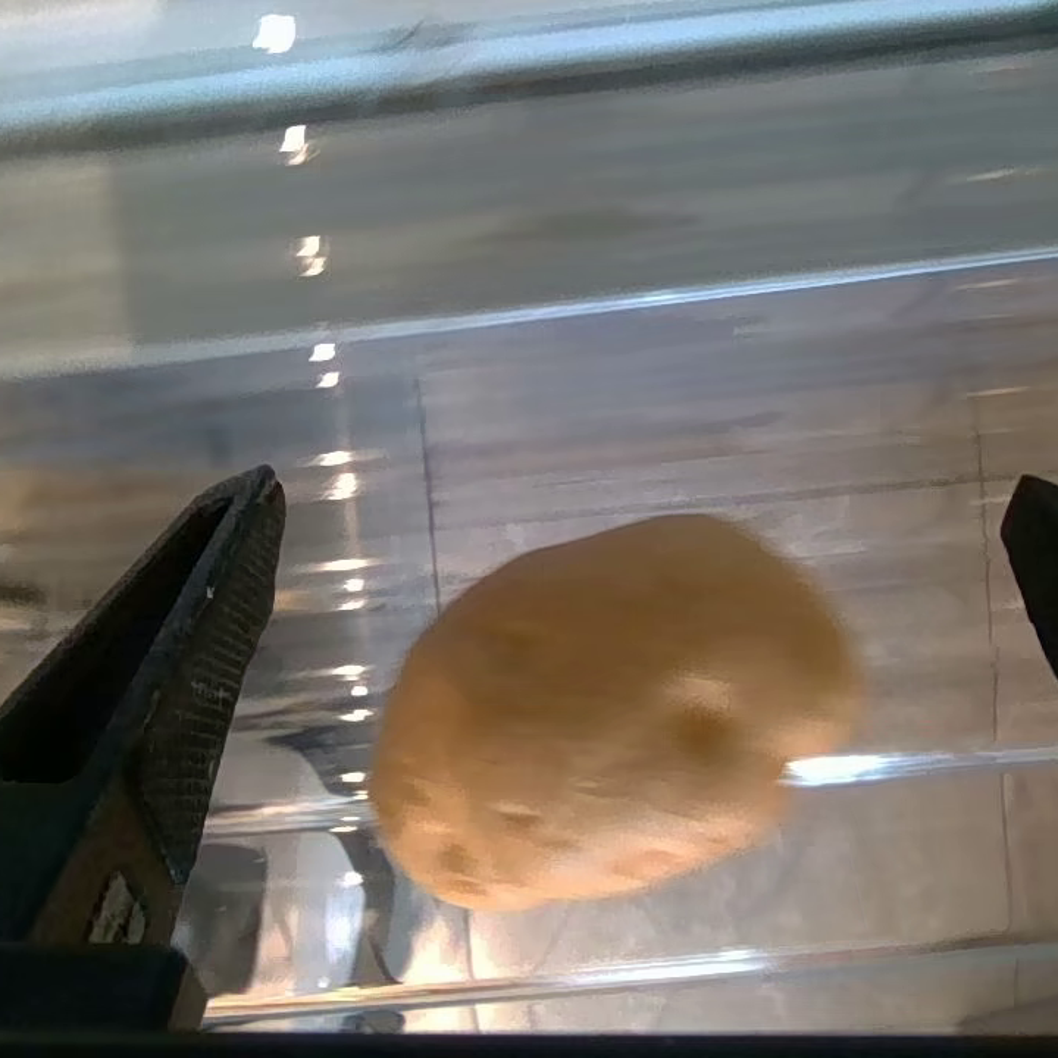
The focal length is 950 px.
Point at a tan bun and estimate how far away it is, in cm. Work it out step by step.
Pixel: (622, 681)
Opposite edges: (563, 544), (655, 882)
Apparent size = sqrt((655 - 563)**2 + (882 - 544)**2) = 350 px
True size ~ 5.9 cm
Depth = focal length * true size / apparent size = 950 * 5.9 / 350 = 16.0 cm
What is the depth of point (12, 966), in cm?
5.6
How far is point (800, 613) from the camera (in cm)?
16.0
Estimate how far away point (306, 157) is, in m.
0.223
